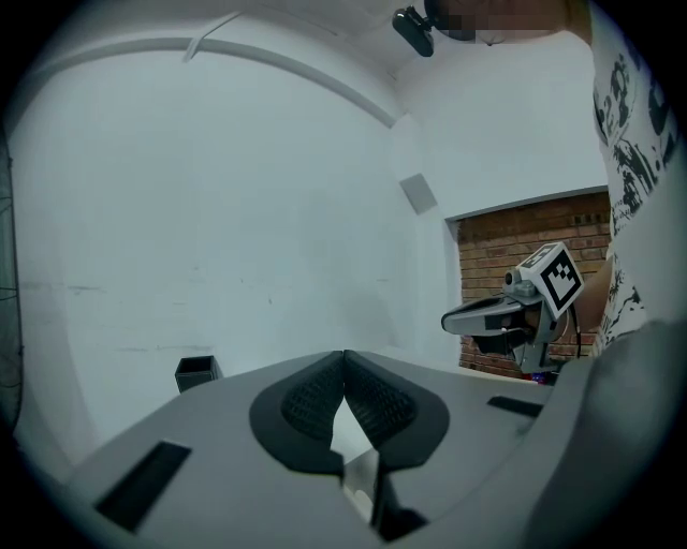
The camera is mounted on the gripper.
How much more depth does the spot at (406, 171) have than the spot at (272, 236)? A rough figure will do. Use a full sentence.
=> The depth gap between the spot at (272, 236) and the farther spot at (406, 171) is 37 cm.
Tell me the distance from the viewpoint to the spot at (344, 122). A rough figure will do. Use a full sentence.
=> The photo places the spot at (344, 122) at a depth of 68 cm.
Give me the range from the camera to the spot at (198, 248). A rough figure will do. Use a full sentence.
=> Relative to the camera, the spot at (198, 248) sits at a depth of 36 cm.
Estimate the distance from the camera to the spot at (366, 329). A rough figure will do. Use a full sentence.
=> The estimated depth of the spot at (366, 329) from the camera is 68 cm.
